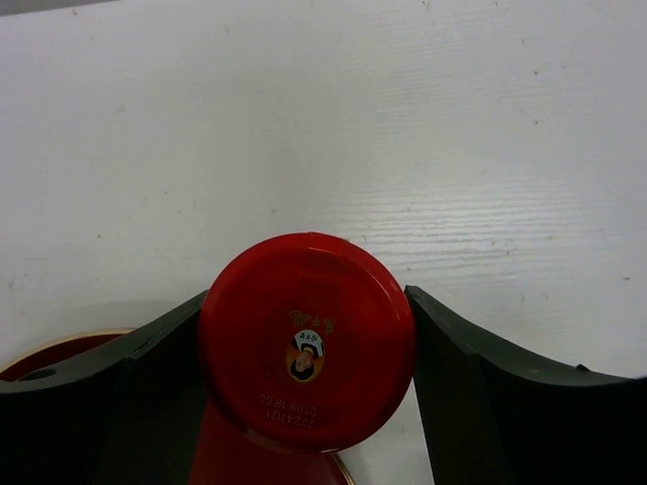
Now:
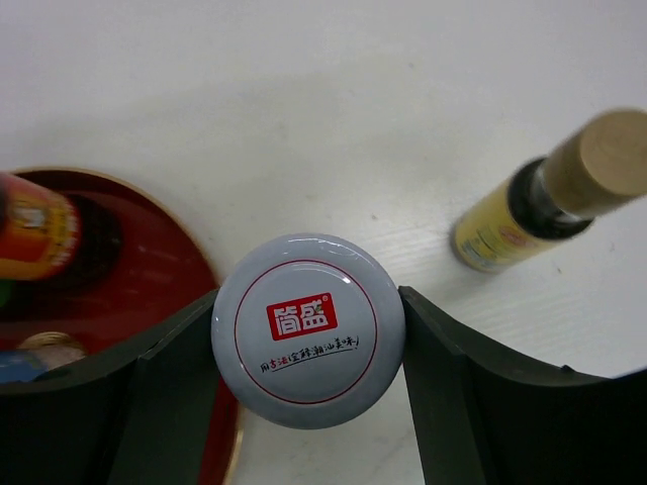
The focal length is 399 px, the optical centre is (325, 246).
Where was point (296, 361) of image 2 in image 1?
moved
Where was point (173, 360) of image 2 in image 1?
on the gripper
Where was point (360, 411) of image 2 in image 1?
moved
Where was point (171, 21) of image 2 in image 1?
[332, 150]
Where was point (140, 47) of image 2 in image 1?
[289, 177]
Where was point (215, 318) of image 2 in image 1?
on the gripper
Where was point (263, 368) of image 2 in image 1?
moved
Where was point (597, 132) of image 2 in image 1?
out of view
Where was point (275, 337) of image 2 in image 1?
moved
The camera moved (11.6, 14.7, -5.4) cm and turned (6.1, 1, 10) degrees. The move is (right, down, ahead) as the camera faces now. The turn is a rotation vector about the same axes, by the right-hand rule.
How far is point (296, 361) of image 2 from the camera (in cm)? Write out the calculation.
In image 1: it moved, so can't triangulate
Depth ≈ 11.9 cm
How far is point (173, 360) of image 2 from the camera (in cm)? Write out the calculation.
In image 1: it moves with the camera, so can't triangulate
Depth ≈ 9.5 cm
